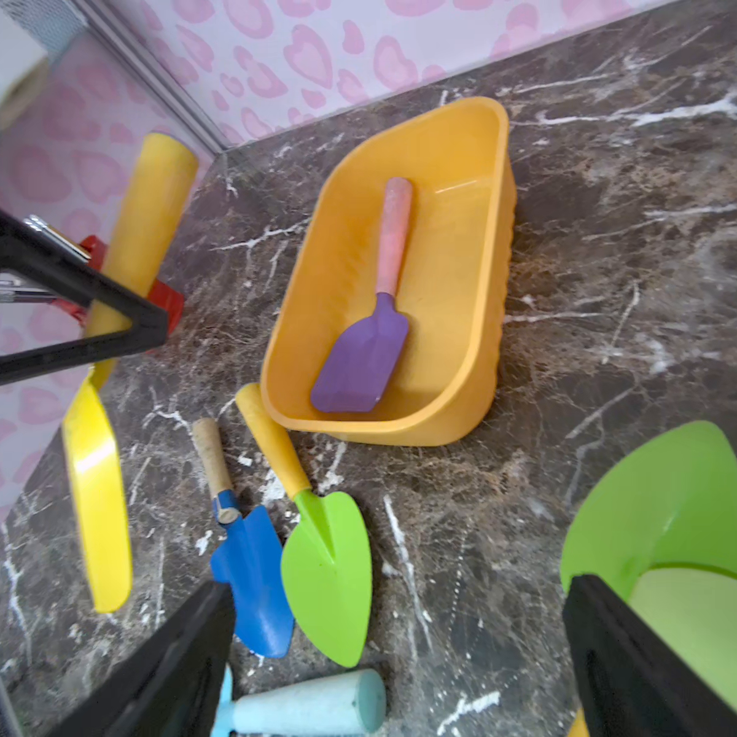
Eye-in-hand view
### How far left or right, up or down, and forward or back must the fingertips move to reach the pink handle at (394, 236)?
Right 0.0 cm, then up 2.6 cm, then forward 29.3 cm

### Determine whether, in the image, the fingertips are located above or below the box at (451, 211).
Below

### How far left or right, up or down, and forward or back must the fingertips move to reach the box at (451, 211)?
Right 4.9 cm, then up 4.3 cm, then forward 30.8 cm

